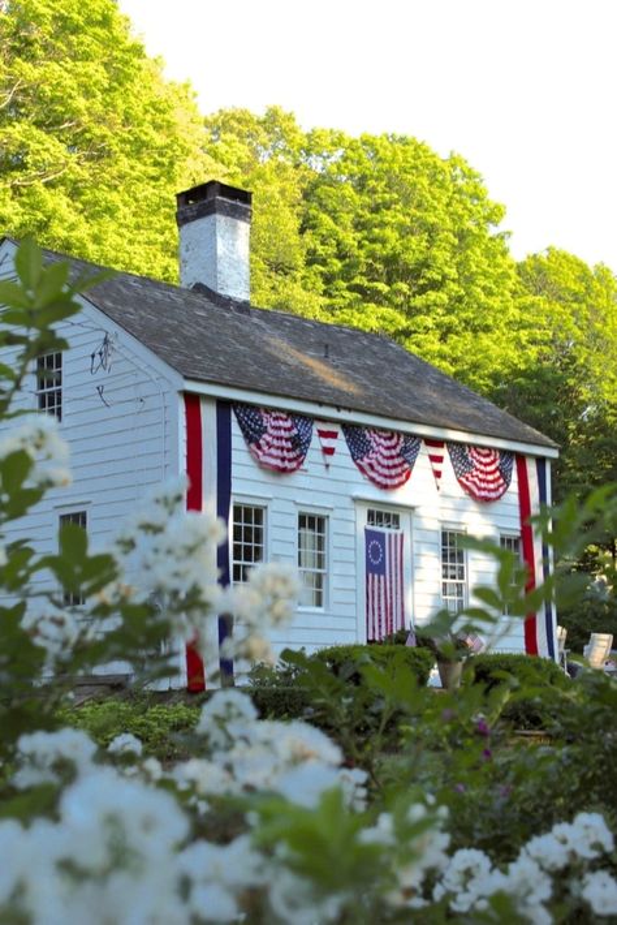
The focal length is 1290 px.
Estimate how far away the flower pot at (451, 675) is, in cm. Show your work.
Endpoints: (449, 661), (449, 690)
Real size ≈ 31.7 cm
Size in pixels = 690 − 661 = 29 px
Distance = focal length × real size / size in pixels = 1290 × 31.7 / 29 = 1410.1 cm
